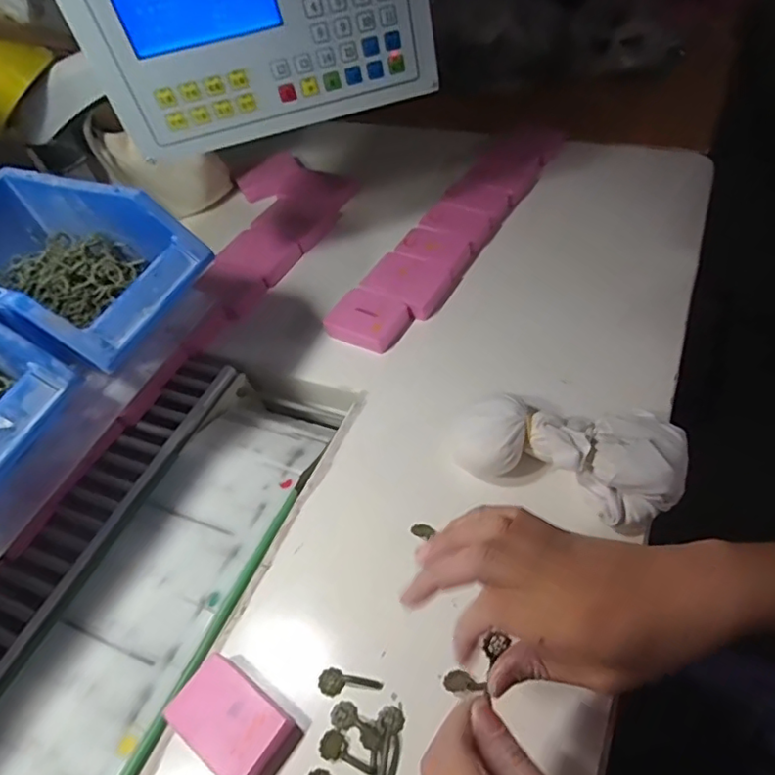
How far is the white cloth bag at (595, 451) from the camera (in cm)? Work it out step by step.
Opposite edges: (469, 411), (684, 494)
Real size ≈ 17.3 cm
Size in the image = √((684 − 469)² + (494 − 411)²) = 230 px
Focal length ≈ 570 px
Depth = focal length × real size ÷ size in the image = 570 × 17.3 ÷ 230 = 42.9 cm
